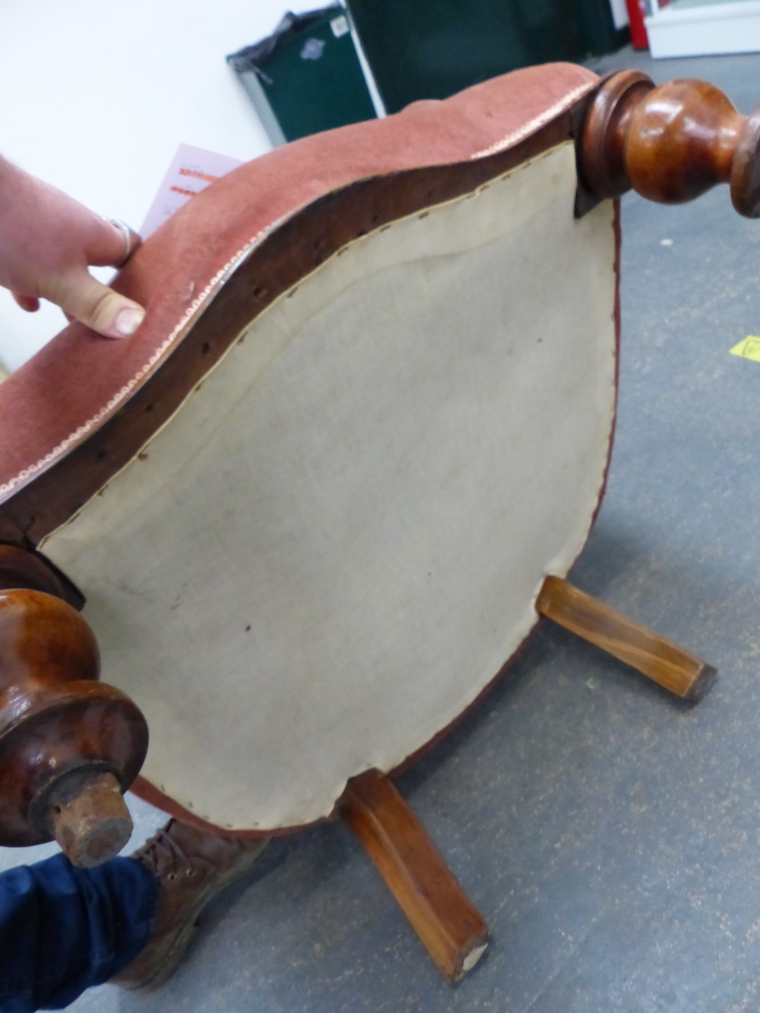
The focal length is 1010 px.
the white hessian underside camera distance (inches) = 27.9
the surface at <457, 121> camera range (inches) = 26.2
nearer item, the surface at <380, 370> vs the surface at <126, 471> = surface at <126, 471>
range to the surface at <527, 353> (inches) = 30.6
line length the surface at <457, 121> to the white hessian underside near <362, 503> (inches) = 10.4
Distance (the surface at <527, 353>, the surface at <126, 471>) (inches) = 13.7
